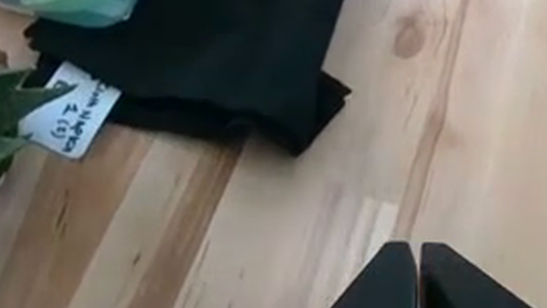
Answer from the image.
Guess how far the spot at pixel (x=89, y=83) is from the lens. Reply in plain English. The spot at pixel (x=89, y=83) lies at roughly 14.5 in from the camera.
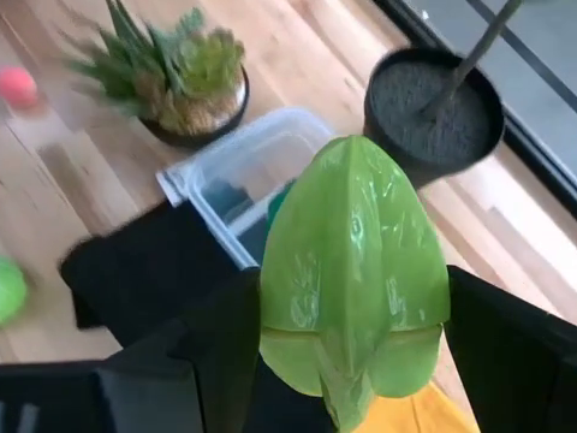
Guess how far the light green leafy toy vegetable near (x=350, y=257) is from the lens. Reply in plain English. The light green leafy toy vegetable near (x=350, y=257) lies at roughly 3.3 in from the camera.
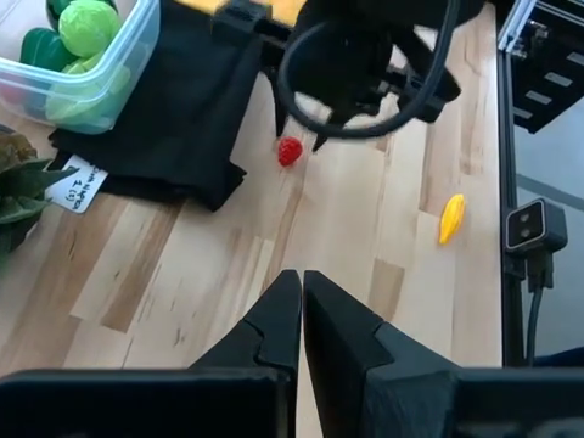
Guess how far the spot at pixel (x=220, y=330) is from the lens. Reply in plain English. The spot at pixel (x=220, y=330) lies at roughly 12.1 in from the camera.
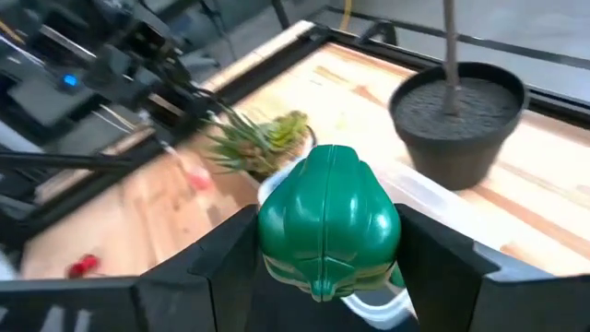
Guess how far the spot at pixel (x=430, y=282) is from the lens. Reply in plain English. The spot at pixel (x=430, y=282) lies at roughly 3.1 in from the camera.
